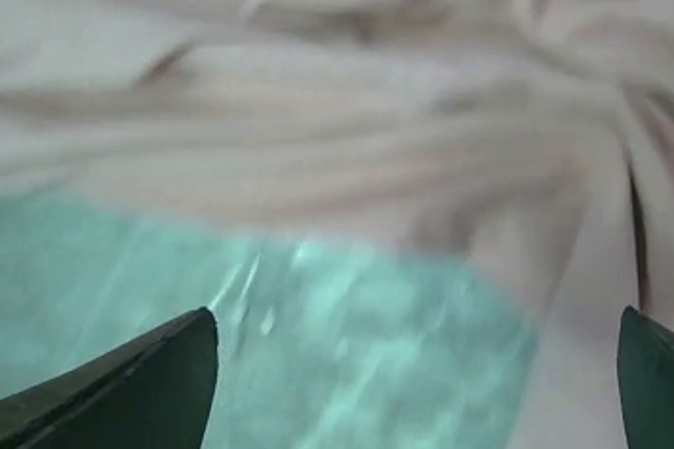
In the pointing direction, the distance still to close between the jaws and the cloth at (532, 2) is nine centimetres.
In the photo, the cloth at (532, 2) is found to the right of the gripper.
